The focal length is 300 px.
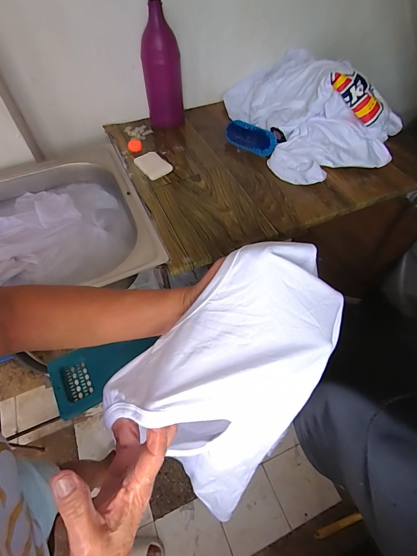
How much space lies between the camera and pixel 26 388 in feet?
4.020

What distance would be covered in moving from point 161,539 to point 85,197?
1063 mm

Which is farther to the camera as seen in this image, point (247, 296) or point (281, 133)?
point (281, 133)

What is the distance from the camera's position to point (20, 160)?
2.241 feet

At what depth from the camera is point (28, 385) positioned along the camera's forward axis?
123.3 cm

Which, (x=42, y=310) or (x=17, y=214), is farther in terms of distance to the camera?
(x=17, y=214)

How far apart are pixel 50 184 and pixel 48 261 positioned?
220 millimetres

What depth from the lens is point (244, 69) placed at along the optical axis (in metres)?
0.896

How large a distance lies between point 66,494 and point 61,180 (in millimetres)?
665

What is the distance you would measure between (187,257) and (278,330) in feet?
0.892

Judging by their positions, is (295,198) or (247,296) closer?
(247,296)

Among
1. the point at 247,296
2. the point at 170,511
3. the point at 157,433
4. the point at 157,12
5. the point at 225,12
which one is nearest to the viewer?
the point at 157,433

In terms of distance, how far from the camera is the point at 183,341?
28.9cm

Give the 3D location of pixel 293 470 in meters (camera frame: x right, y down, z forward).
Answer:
(0.302, 0.681, 1.053)

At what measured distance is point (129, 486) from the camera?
0.251 m

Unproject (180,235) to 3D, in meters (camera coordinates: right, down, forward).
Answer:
(-0.053, -0.079, 0.553)

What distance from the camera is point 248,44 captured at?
0.833m

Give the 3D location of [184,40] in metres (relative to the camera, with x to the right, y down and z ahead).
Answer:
(-0.061, -0.602, 0.753)

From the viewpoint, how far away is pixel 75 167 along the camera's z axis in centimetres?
69.5

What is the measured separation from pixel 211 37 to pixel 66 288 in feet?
2.592

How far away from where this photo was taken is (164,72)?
0.662 m

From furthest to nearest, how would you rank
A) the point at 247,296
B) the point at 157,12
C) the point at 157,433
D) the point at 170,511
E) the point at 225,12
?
the point at 170,511 → the point at 225,12 → the point at 157,12 → the point at 247,296 → the point at 157,433

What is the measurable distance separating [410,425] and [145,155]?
67.7cm
